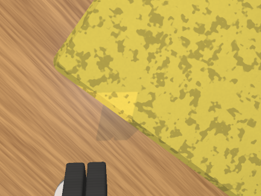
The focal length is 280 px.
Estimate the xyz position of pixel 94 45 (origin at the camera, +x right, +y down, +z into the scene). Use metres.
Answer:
(-0.011, -0.016, 0.083)

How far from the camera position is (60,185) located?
4.54 inches

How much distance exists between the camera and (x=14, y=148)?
0.114m

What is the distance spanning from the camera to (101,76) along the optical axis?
85 millimetres

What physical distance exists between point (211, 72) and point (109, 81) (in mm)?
31

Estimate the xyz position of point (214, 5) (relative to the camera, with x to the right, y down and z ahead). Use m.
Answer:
(0.025, -0.027, 0.084)

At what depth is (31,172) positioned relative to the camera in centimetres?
11.6

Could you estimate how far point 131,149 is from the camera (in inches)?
4.62

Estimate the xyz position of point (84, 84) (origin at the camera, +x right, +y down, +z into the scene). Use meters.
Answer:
(-0.014, -0.004, 0.085)

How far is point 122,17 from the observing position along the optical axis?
8.3 cm

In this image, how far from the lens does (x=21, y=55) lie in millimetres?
109

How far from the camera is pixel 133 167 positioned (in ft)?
0.389

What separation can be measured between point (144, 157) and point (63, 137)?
35mm

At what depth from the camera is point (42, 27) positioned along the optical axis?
0.108m
